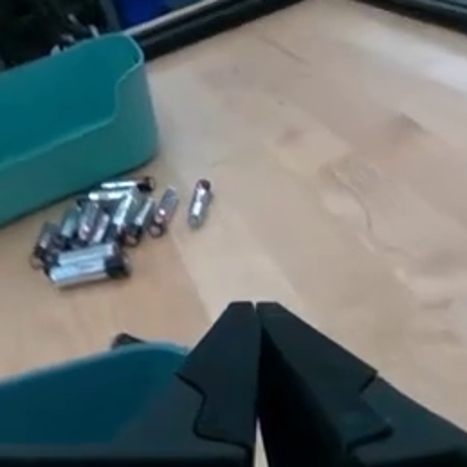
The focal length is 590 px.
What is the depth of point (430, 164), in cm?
35.9
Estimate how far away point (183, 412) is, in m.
0.064
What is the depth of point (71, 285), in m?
0.368
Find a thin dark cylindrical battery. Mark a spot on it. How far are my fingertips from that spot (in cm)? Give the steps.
Where the fingertips would meet: at (260, 321), depth ~ 10.9 cm
Thin dark cylindrical battery: at (100, 269), depth ~ 35.8 cm
Ahead = object depth - fingertip depth = 35.8 - 10.9 = 24.9 cm
Right of the fingertips ~ -7.4 cm
Down from the fingertips ~ 1.1 cm
Distance = sqrt(ahead**2 + right**2 + down**2) = sqrt(24.9**2 + (-7.4)**2 + 1.1**2) = 26.0 cm
